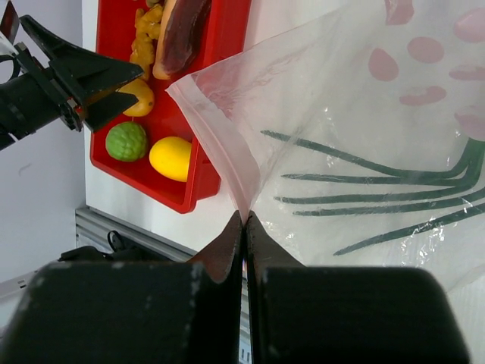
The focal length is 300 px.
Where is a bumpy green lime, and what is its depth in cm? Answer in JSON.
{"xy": [125, 141], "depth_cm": 52.6}
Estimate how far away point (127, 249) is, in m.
0.613
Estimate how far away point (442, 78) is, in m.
0.290
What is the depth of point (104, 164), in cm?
54.9
